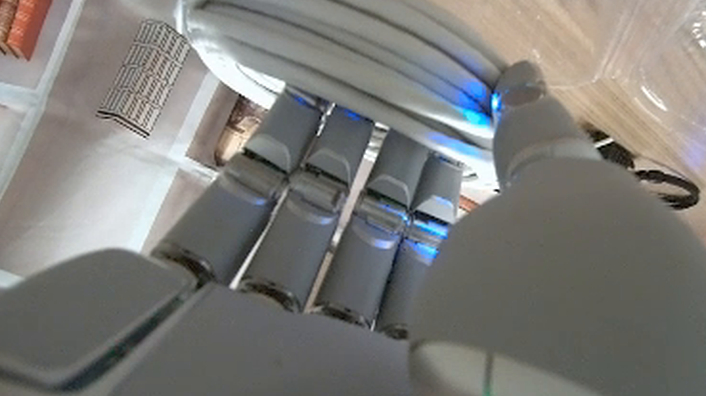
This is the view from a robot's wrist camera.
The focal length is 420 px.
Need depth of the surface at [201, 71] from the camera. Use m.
0.615

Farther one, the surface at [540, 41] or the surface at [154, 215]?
surface at [154, 215]

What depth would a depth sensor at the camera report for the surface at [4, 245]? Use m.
0.579

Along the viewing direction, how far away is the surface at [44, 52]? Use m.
0.578

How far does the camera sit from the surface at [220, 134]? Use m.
0.632

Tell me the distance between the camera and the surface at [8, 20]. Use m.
0.531

